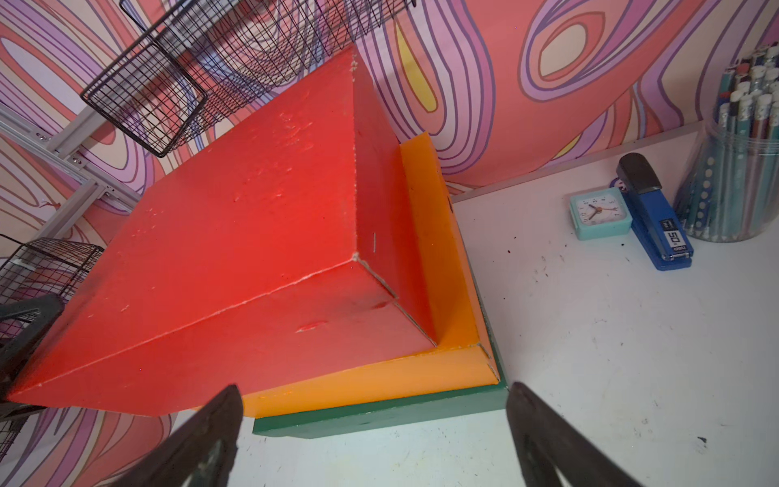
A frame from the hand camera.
1. How far past the fingertips, in the pointing direction, is the blue stapler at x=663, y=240 (mm)?
248
2. Is the blue stapler found on the right side of the jaws from the camera's view? Answer yes or no.
yes
